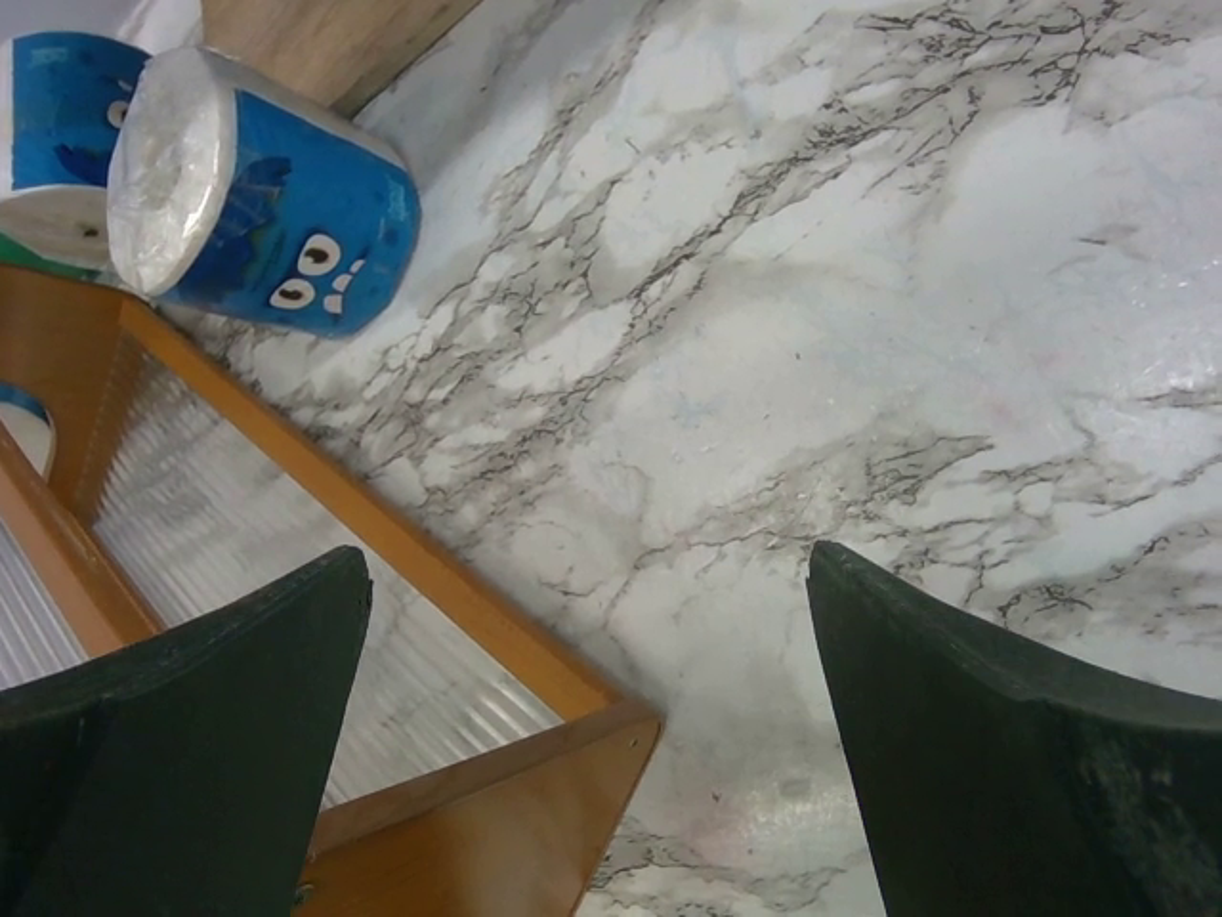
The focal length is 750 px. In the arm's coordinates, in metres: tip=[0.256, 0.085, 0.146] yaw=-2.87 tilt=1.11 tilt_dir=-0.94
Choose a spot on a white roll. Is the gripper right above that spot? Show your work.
White roll: at (256, 209)
Going straight down, the gripper lands at: (820, 556)
Offset right in the picture ≈ -0.205 m
Offset up in the picture ≈ 0.150 m
Picture right, in the arm's axes = (cos(yaw), sin(yaw)) = (cos(-2.87), sin(-2.87)) = (-0.963, -0.268)
Picture up, in the arm's axes = (-sin(yaw), cos(yaw)) = (0.268, -0.963)
Move = offset right × picture right + offset up × picture up = -0.205 × (-0.963, -0.268) + 0.150 × (0.268, -0.963) = (0.238, -0.090) m
Goal = tip + move = (0.256, 0.085) + (0.238, -0.090) = (0.494, -0.005) m
Length of the move = √(0.238² + (-0.090)²) = 0.254 m
Lined up (within 0.02 m)? 0.254 ≥ 0.02, so no
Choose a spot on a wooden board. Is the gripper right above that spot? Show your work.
Wooden board: at (337, 52)
Going straight down, the gripper lands at: (820, 556)
Offset right in the picture ≈ -0.252 m
Offset up in the picture ≈ 0.280 m
Picture right, in the arm's axes = (cos(yaw), sin(yaw)) = (cos(-2.87), sin(-2.87)) = (-0.963, -0.268)
Picture up, in the arm's axes = (-sin(yaw), cos(yaw)) = (0.268, -0.963)
Move = offset right × picture right + offset up × picture up = -0.252 × (-0.963, -0.268) + 0.280 × (0.268, -0.963) = (0.318, -0.202) m
Goal = tip + move = (0.256, 0.085) + (0.318, -0.202) = (0.574, -0.117) m
Length of the move = √(0.318² + (-0.202)²) = 0.377 m
Lined up (within 0.02 m)? 0.377 ≥ 0.02, so no
